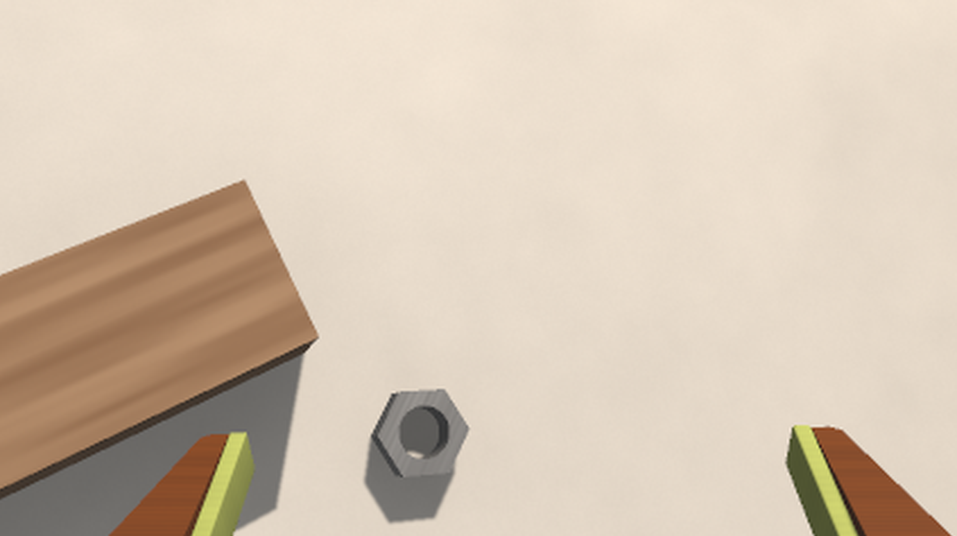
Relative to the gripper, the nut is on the left.
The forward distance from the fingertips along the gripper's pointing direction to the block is 1.4 inches.
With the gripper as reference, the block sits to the left.
